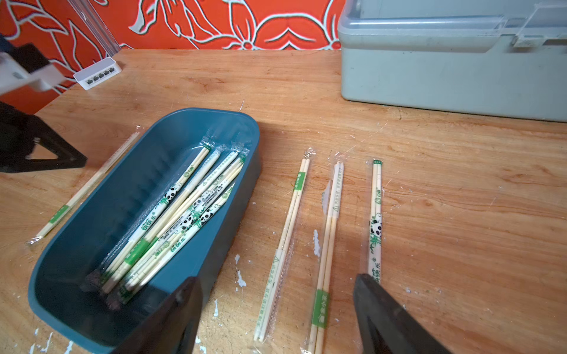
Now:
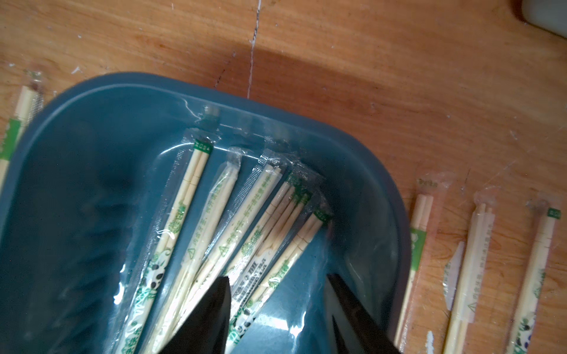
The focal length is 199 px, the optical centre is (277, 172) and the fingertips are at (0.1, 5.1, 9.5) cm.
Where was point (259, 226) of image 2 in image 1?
[223, 174]
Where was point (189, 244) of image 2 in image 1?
[191, 181]
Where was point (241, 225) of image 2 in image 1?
[215, 173]
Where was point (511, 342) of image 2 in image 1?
[369, 233]
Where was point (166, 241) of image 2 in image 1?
[180, 180]
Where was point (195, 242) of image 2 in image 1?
[194, 180]
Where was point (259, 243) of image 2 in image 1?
[221, 180]
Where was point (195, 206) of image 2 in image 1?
[198, 167]
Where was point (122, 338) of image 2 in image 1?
[144, 220]
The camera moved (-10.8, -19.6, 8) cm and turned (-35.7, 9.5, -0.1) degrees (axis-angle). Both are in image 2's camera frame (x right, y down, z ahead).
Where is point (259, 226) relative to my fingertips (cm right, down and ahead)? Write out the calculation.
Match in image 1: (223, 174)
Lens distortion: small
Corrected for the turn = (223, 174) rotated by (35.7, -9.5, 0.1) degrees = (167, 26)
Shift in y = 26 − 226 = -200 px
Pixels from centre = 26 − 172 = -146 px
Depth = (focal length × move down − pixels from centre × move ahead) ÷ shift = (199 × (-19.6) − (-146) × 8) ÷ (-200) = (-3900.4 − (-1168)) ÷ (-200) = -2732.4 ÷ (-200) = 13.7 cm
Right of the camera ≈ -1.3 cm
Down from the camera ≈ 3.5 cm
From the fingertips = (right, down, depth) − fingertips = (-1.3, 3.5, 13.7) − (0.1, 5.1, 9.5) = (-1.4, -1.6, 4.2) cm
Would closing now pinch that exact spot? no
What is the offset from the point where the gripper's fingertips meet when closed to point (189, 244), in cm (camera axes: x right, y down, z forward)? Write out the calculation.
Match in image 1: (191, 181)
Lens distortion: small
Corrected for the turn = (191, 181) rotated by (35.7, -9.5, 0.1) degrees = (124, 35)
Shift in y = 35 − 244 = -209 px
Pixels from centre = 35 − 172 = -137 px
Depth = (focal length × move down − pixels from centre × move ahead) ÷ shift = (199 × (-19.6) − (-137) × 8) ÷ (-209) = (-3900.4 − (-1096)) ÷ (-209) = -2804.4 ÷ (-209) = 13.4 cm
Right of the camera ≈ -6.0 cm
Down from the camera ≈ 4.5 cm
From the fingertips = (right, down, depth) − fingertips = (-6.0, 4.5, 13.4) − (0.1, 5.1, 9.5) = (-6.1, -0.6, 3.9) cm
Would closing now pinch that exact spot? no
